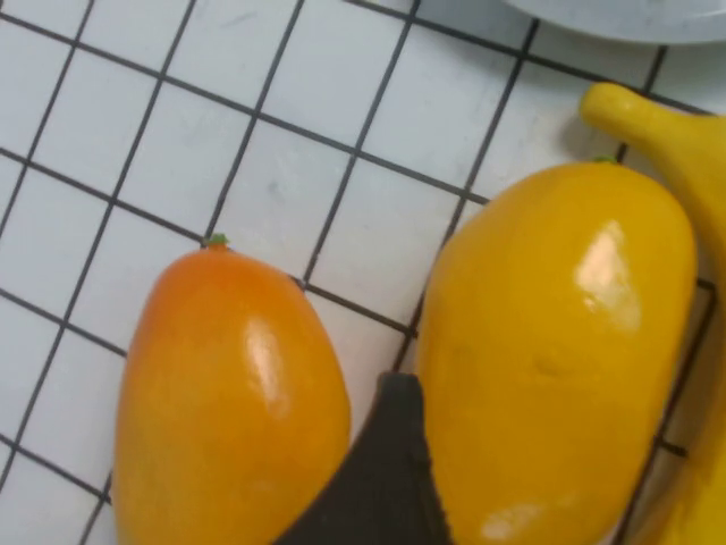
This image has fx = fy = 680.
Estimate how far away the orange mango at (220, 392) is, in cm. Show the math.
Physical span ≈ 6.4 cm
Edges: (120, 392), (346, 392)
Apparent span = 346 - 120 = 226 px
Distance from the camera = focal length * physical span / apparent span = 680 * 6.4 / 226 = 19.3 cm
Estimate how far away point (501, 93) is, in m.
0.223
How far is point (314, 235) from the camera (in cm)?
23.6
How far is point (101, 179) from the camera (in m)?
0.258
